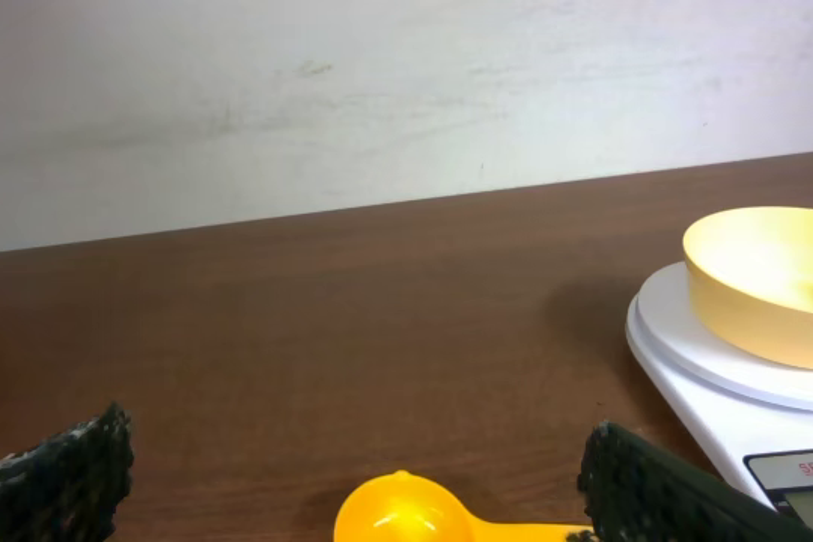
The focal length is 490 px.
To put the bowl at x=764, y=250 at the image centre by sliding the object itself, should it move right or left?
left
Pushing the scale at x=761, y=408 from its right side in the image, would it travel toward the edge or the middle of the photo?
the middle
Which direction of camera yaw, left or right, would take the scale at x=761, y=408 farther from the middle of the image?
left
